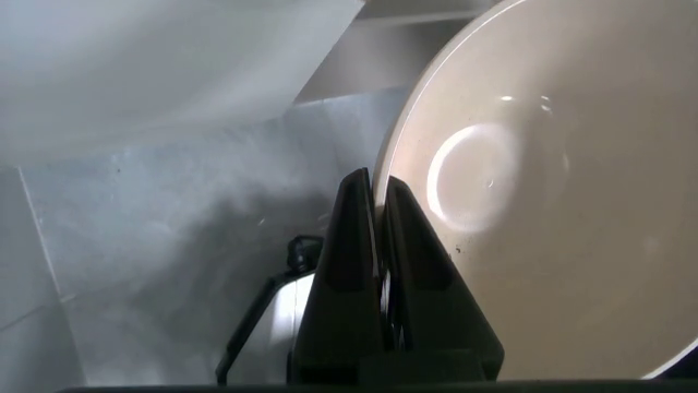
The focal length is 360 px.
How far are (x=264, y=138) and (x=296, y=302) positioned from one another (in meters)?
0.329

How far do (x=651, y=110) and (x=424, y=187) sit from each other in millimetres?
96

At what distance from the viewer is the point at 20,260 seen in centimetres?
52.2

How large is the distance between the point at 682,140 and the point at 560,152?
0.139 ft

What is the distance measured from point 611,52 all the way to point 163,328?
0.748 m

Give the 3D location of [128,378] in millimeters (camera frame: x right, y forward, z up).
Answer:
(-404, 644, -325)

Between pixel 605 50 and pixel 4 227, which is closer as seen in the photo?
pixel 605 50

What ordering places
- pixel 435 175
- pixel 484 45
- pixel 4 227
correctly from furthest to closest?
pixel 4 227 > pixel 435 175 > pixel 484 45

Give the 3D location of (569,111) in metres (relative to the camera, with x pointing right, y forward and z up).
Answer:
(0.098, 0.156, 0.040)

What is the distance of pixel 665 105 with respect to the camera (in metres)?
0.139

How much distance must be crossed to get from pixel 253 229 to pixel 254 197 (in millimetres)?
64

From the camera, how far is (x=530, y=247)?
17.0 centimetres

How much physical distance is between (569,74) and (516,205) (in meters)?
0.061

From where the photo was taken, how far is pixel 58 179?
1.886 ft

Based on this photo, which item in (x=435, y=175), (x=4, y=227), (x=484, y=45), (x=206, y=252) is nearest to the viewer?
(x=484, y=45)

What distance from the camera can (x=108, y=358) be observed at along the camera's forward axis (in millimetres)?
628

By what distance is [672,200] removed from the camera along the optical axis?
14.6 cm

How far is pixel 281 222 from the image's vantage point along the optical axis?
71.3 centimetres

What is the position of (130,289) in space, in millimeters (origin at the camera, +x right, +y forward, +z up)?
(-389, 628, -158)

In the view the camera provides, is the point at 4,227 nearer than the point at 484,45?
No

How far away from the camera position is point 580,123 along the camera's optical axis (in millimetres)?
158

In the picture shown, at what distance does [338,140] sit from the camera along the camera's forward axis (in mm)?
743
